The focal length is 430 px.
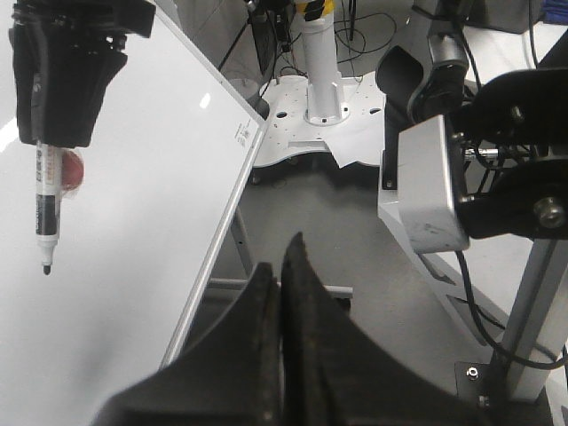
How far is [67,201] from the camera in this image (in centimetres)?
48.2

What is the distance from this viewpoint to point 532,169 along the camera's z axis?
176 millimetres

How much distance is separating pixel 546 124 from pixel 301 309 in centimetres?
17.6

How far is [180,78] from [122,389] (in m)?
0.448

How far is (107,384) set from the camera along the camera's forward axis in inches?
17.74

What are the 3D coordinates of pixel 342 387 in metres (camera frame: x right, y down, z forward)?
(0.008, 0.029, 0.065)

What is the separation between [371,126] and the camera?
5.971 ft

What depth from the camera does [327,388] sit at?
0.217 feet

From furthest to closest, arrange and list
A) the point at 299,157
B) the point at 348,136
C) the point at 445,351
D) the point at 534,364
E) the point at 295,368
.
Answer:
the point at 299,157, the point at 348,136, the point at 445,351, the point at 534,364, the point at 295,368

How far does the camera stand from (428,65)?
44.2 centimetres

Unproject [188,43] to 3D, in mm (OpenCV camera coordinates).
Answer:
(-161, -251, 732)

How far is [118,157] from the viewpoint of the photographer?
550mm

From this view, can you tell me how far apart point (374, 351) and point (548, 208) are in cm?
13.0

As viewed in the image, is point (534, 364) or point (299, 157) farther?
point (299, 157)

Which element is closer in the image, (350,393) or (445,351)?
(350,393)

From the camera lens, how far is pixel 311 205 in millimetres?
1729

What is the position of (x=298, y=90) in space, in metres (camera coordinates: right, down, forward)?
(0.069, -0.510, 2.167)

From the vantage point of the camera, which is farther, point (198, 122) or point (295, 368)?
point (198, 122)

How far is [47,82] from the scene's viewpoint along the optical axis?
0.871 feet

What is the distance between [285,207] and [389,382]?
5.524 feet

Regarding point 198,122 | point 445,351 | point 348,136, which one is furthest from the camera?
point 348,136

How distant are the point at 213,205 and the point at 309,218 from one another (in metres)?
1.042

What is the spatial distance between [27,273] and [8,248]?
30mm
